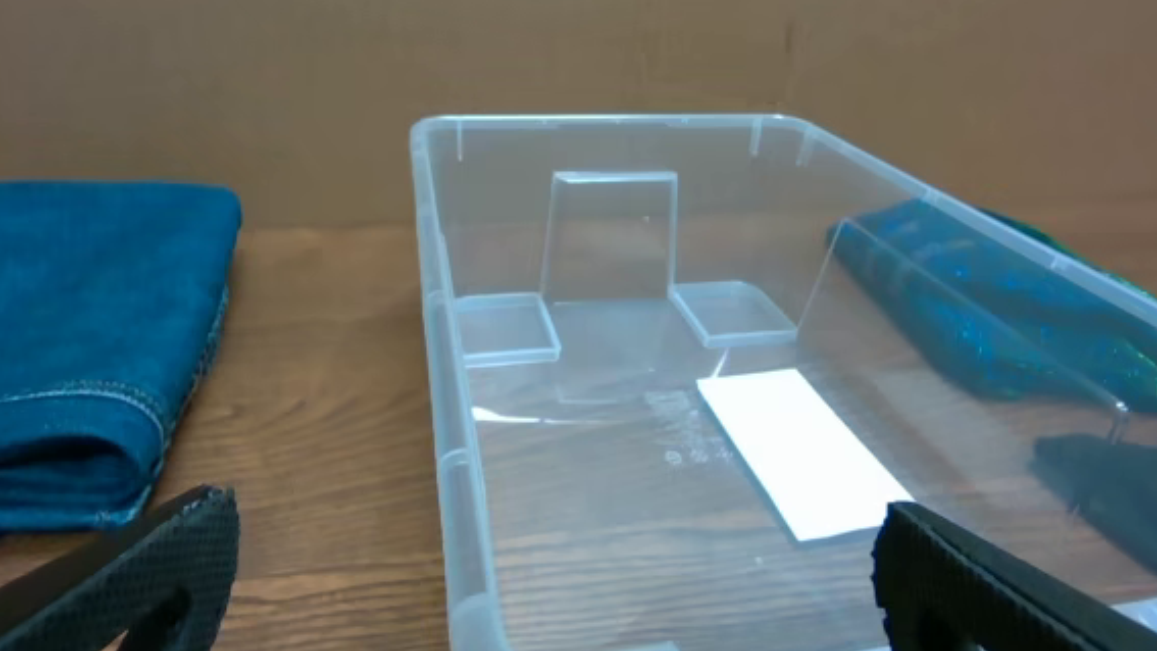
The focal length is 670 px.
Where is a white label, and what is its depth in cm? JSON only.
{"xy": [825, 480], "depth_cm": 34.3}
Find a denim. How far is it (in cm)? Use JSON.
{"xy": [64, 276], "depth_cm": 38.4}
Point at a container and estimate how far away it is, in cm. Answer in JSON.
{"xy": [662, 252], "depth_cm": 48.6}
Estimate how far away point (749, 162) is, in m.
0.469
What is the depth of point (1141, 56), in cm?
70.7
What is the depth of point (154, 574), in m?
0.076
